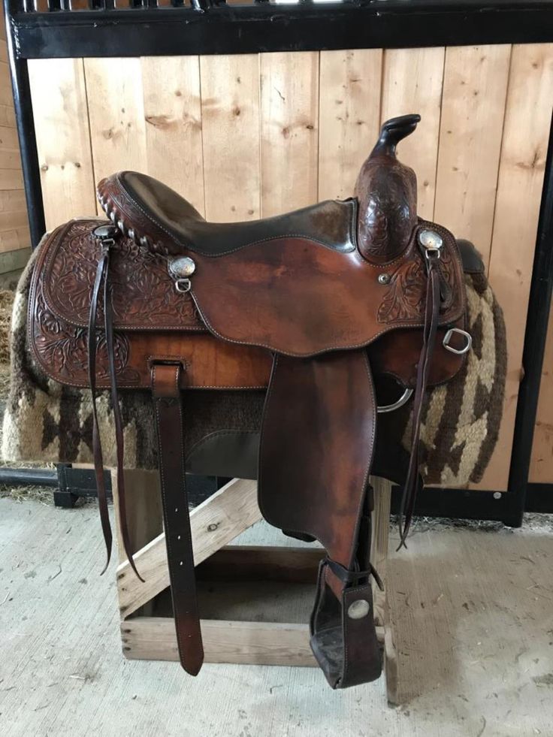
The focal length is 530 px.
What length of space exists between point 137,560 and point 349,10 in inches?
59.1

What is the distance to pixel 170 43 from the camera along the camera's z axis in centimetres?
148

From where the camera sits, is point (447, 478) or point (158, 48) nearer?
point (447, 478)

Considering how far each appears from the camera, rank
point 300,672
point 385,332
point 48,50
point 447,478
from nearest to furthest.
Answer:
point 385,332 → point 447,478 → point 300,672 → point 48,50

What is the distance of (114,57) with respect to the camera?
1.51m

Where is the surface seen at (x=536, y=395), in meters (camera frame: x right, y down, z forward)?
(0.83, 0.09, 1.70)

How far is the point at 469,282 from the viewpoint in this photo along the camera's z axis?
3.35 feet

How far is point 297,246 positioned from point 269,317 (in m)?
0.14

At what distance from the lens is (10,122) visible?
3428 millimetres

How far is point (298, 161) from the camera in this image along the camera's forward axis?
1.57 meters

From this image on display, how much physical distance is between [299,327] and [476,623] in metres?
1.05

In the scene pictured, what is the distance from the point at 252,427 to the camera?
3.23 feet

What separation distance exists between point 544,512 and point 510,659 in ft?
2.41

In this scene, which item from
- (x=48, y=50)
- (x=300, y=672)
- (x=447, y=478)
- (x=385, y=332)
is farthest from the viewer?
(x=48, y=50)

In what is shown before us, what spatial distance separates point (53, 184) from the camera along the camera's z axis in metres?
1.66

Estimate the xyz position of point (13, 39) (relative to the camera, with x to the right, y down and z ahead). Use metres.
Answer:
(-0.74, -0.93, 1.50)

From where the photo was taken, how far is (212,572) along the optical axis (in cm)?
155

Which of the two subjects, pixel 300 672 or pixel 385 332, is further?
pixel 300 672

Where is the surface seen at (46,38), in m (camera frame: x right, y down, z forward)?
(-0.65, -0.93, 1.50)

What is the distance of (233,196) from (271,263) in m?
0.81

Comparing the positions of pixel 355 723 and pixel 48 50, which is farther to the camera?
pixel 48 50

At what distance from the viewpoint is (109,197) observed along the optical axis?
2.95 feet

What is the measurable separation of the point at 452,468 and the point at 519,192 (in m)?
0.95
